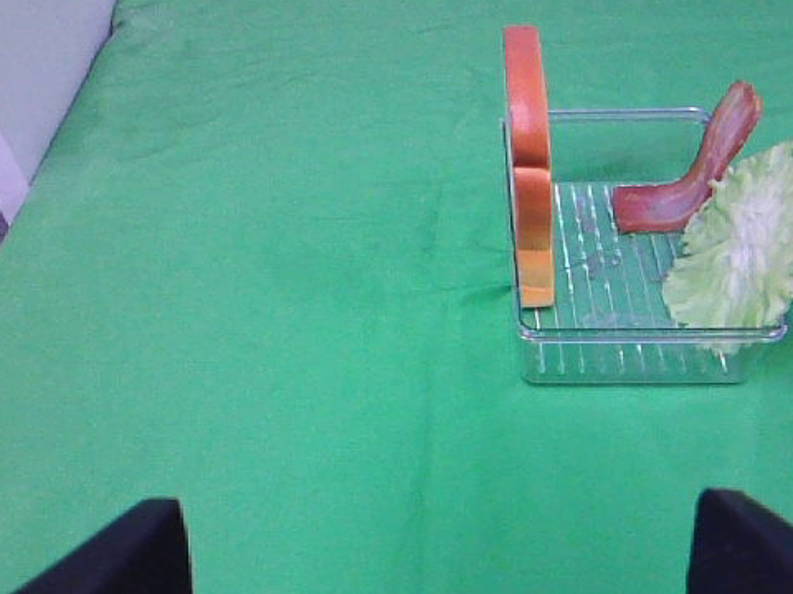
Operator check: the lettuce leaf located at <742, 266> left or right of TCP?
right
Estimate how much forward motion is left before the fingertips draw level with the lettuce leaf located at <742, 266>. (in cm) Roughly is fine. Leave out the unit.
33
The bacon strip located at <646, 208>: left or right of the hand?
right
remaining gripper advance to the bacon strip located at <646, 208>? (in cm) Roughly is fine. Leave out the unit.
42
